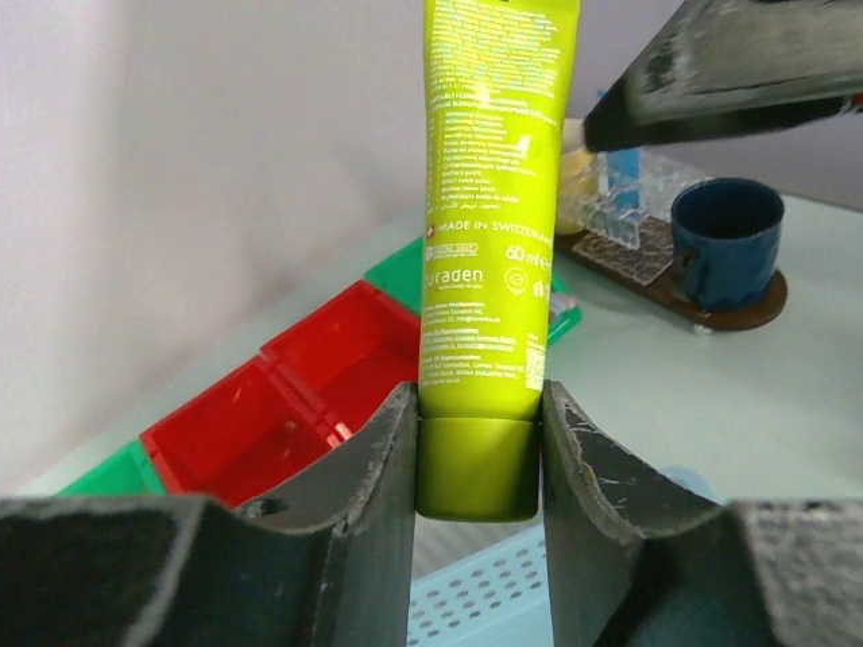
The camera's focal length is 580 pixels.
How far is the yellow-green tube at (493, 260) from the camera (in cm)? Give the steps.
Real span ≈ 3.1 cm
Opposite edges: (424, 259), (552, 261)
Span in the image = √((552 - 424)² + (261 - 259)²) = 128 px
Depth = focal length × real span / span in the image = 580 × 3.1 / 128 = 14.0 cm
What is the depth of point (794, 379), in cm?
48.1
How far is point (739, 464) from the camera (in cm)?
44.0
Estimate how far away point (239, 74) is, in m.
0.617
